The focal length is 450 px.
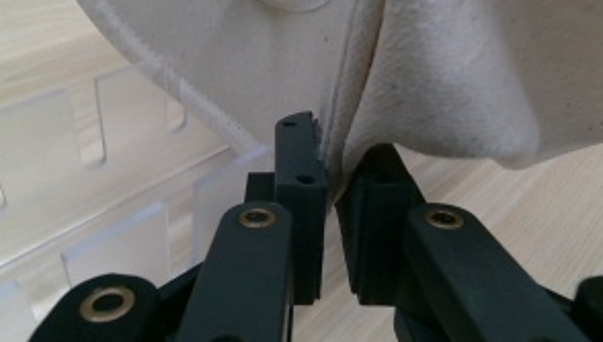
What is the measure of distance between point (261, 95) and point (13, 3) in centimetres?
26.7

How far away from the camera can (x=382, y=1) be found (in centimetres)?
7.8

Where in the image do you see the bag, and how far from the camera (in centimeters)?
(499, 39), 9.1 centimeters

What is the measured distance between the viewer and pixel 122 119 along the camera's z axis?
7.12 inches

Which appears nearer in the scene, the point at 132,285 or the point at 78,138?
the point at 132,285

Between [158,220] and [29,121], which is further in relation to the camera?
[29,121]

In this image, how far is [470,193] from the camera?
237mm

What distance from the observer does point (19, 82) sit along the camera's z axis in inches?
9.90

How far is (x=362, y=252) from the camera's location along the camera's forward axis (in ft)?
0.29

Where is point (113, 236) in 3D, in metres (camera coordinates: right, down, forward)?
(-0.049, 0.017, 0.116)

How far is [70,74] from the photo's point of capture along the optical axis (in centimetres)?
26.3

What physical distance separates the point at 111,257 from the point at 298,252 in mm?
62

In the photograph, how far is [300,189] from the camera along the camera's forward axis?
0.273 feet

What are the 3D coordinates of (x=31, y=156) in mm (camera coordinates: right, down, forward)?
(-97, -5, 158)

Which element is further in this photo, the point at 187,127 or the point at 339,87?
the point at 187,127

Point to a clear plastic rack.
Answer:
(17,175)

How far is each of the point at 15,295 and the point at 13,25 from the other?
0.847 ft

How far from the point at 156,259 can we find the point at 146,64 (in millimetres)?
78

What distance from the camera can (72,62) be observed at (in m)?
0.27
